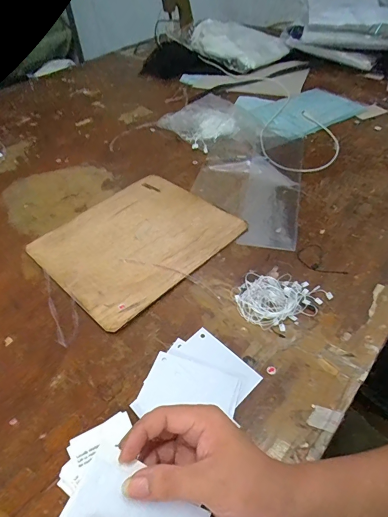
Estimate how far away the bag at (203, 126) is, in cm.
85.2
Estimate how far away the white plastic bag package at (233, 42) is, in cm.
115.3
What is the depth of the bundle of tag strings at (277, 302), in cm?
47.5
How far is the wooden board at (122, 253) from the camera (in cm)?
58.9
